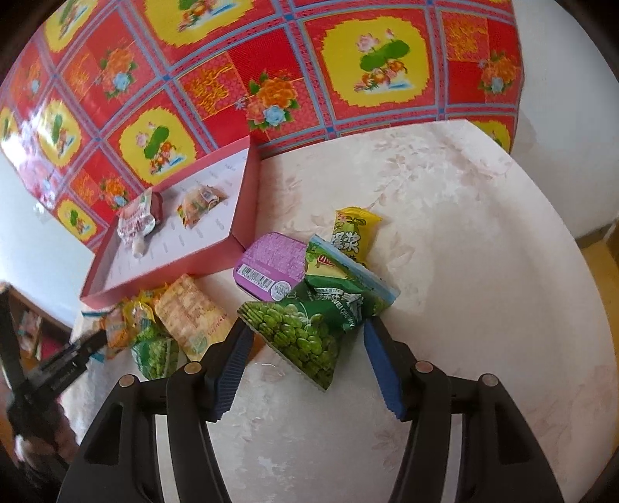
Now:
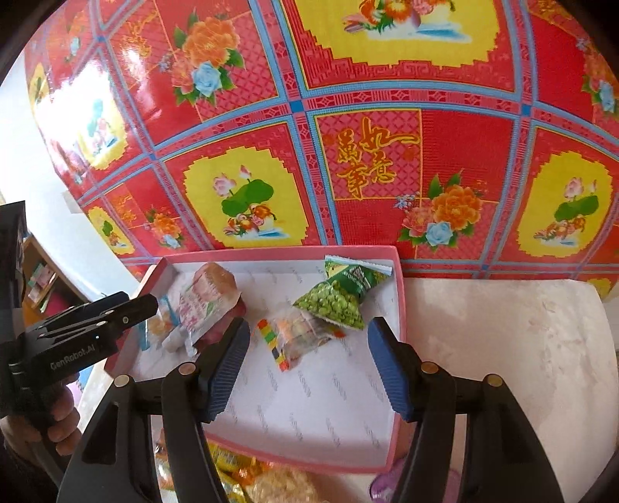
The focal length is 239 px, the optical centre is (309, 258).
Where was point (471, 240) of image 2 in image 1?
[302, 110]
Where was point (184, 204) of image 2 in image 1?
[122, 164]
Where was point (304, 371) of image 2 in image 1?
[199, 225]
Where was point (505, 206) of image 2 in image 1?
[310, 77]
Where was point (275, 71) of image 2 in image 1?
[152, 65]
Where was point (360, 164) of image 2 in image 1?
[207, 93]
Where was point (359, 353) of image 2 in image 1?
[233, 202]
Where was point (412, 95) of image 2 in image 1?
[218, 46]
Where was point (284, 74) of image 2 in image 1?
[157, 65]
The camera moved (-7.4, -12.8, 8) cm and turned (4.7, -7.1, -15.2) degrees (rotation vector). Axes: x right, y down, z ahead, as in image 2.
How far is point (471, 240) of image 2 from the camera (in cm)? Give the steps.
Match in image 1: (302, 110)
Lens distortion: too large to triangulate
Depth by eye ≈ 16.7 cm
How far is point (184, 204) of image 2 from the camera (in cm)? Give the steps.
Match in image 1: (122, 164)
Lens distortion: too large to triangulate
Depth by eye ≈ 21.7 cm
